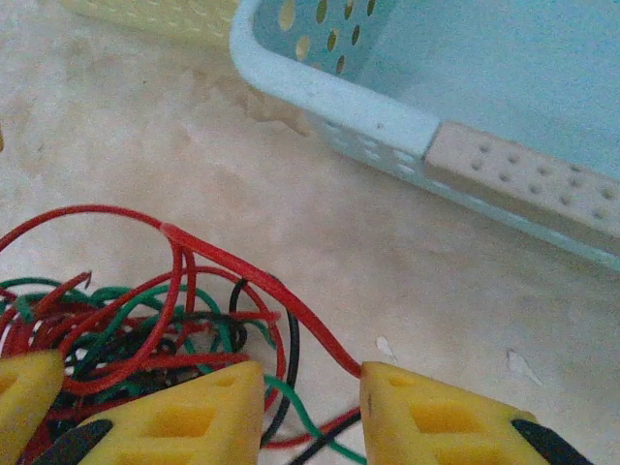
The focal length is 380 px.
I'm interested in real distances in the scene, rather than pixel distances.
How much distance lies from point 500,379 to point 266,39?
0.487ft

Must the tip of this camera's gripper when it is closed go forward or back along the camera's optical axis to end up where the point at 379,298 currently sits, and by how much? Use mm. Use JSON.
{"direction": "forward", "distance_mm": 72}

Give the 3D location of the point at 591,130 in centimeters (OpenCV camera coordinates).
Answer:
(11.4, -4.3, 15.2)

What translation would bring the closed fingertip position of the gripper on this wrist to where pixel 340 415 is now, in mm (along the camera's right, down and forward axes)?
(12, 40, 68)

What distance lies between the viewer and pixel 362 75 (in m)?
0.181

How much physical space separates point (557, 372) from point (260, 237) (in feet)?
0.444

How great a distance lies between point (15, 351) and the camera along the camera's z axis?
11.4 centimetres

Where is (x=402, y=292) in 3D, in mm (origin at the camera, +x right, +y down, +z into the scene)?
(40, 24, 163)

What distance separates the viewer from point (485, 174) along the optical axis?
0.082 metres

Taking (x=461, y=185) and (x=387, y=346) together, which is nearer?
(x=461, y=185)

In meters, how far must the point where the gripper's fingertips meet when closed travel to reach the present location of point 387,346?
0.076

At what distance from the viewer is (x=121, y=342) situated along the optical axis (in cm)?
14.6

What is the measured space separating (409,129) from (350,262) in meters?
0.091

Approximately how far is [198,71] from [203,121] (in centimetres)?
3.1

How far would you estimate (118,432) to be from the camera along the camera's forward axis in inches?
2.37

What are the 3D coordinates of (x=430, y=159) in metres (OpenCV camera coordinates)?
(0.027, -0.017, 0.086)

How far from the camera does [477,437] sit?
2.33 inches

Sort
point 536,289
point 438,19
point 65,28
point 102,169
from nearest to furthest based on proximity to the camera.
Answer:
point 536,289
point 438,19
point 102,169
point 65,28

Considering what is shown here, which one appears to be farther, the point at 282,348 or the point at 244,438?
the point at 282,348

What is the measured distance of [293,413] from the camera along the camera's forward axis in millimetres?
166

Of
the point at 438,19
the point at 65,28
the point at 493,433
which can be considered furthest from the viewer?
the point at 65,28

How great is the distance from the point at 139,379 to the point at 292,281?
0.074 m

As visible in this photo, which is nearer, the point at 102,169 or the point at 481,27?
the point at 481,27

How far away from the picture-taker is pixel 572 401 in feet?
0.462

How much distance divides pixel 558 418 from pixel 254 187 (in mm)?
160

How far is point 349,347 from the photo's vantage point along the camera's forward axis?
165 millimetres

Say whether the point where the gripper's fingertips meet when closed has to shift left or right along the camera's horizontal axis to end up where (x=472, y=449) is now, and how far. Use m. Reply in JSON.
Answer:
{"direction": "right", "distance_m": 0.024}
